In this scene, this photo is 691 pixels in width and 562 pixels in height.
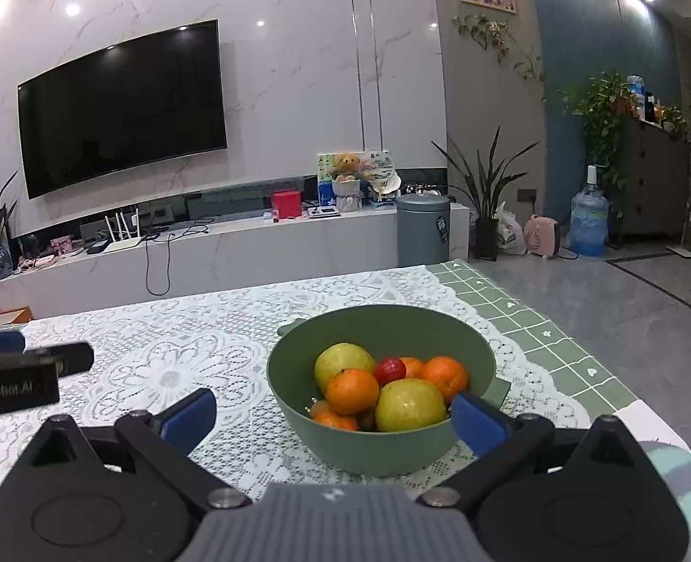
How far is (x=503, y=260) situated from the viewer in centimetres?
198.5

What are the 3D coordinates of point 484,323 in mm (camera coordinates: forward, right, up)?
(511, 205, -60)

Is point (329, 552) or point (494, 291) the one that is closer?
point (329, 552)

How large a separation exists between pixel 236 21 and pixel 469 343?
1.957 meters

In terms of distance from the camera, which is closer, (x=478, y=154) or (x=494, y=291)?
(x=494, y=291)

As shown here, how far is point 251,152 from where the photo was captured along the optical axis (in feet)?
5.841

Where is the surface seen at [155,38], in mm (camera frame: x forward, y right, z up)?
(1356, -934, 1241)

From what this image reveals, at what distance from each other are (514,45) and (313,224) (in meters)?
1.748

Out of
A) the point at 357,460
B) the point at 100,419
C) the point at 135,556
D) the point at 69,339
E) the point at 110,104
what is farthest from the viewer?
the point at 110,104

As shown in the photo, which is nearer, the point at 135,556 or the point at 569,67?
the point at 135,556

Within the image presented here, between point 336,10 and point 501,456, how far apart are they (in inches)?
83.98

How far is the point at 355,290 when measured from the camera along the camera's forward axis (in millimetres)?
649

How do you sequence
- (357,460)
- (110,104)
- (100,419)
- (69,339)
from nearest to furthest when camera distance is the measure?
(357,460), (100,419), (69,339), (110,104)

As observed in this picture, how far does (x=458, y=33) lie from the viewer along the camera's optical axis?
174.7 centimetres

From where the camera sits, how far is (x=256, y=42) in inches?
61.79

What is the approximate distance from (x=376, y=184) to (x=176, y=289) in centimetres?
115.8

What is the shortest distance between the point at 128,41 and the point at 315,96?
3.499 ft

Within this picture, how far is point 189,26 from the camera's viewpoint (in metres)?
1.376

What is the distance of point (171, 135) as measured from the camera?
157.2cm

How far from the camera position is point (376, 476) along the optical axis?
27.6 centimetres

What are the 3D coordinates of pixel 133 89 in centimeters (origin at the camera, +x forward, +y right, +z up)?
(142.8, -104.4, 98.3)

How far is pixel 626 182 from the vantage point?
1.962 m
